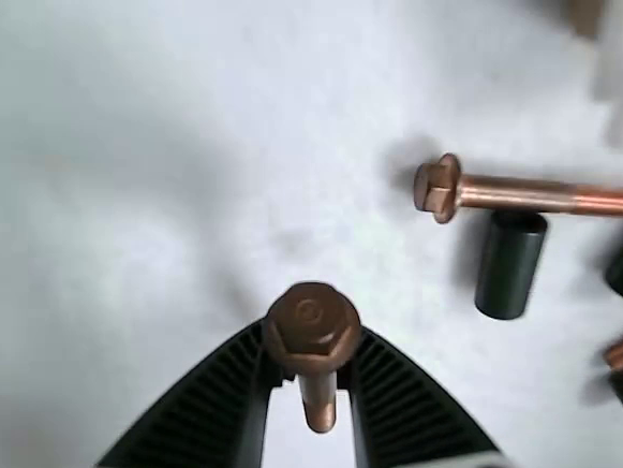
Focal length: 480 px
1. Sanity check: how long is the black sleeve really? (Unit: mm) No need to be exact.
38
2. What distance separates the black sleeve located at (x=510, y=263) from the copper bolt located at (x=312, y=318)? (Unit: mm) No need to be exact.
79
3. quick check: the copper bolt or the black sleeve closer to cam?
copper bolt
